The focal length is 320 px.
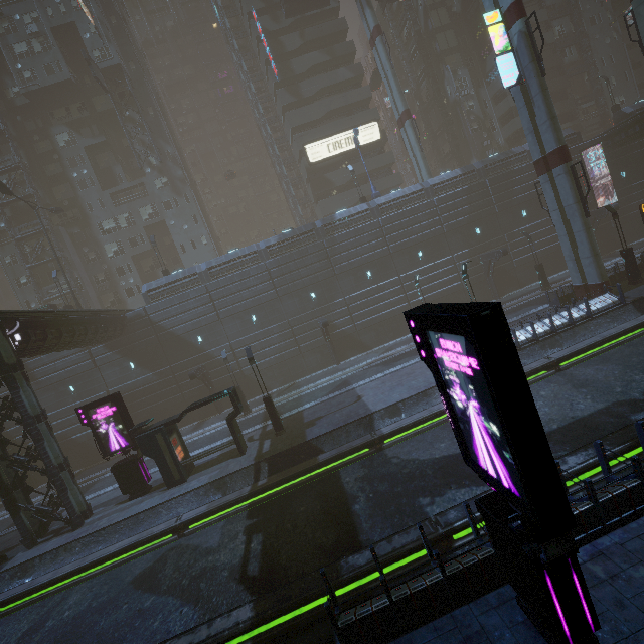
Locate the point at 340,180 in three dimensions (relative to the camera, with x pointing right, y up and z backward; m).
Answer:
(2.48, 18.87, -42.97)

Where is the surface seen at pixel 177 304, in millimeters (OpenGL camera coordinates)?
(-13677, 1668, -30500)

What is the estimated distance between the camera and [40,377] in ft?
96.3

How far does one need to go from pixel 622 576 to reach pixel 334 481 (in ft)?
33.6

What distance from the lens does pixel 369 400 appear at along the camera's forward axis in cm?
1941

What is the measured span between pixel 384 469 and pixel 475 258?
87.3 feet

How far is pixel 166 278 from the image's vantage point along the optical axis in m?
30.9

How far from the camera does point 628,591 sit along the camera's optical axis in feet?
19.1

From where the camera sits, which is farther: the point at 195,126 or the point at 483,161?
the point at 195,126

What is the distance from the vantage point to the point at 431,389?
17938 millimetres

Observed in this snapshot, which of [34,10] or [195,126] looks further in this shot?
[195,126]

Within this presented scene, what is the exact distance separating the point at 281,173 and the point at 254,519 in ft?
153

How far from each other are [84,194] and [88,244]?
6389mm

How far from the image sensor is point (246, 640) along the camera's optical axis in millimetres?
8633

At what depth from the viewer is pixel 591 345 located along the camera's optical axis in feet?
54.5

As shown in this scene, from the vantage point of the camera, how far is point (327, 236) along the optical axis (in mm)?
31938

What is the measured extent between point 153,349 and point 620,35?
76920 mm

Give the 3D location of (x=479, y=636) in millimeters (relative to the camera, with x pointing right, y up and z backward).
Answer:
(2942, -5875, -6016)

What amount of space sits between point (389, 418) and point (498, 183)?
29.1 metres

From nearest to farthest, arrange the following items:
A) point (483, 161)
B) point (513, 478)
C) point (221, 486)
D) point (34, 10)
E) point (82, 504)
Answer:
point (513, 478) → point (221, 486) → point (82, 504) → point (483, 161) → point (34, 10)

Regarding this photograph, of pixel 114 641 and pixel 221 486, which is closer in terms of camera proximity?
pixel 114 641

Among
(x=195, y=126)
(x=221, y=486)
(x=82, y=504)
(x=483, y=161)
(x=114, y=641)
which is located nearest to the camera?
(x=114, y=641)

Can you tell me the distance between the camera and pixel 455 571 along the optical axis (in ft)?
21.7
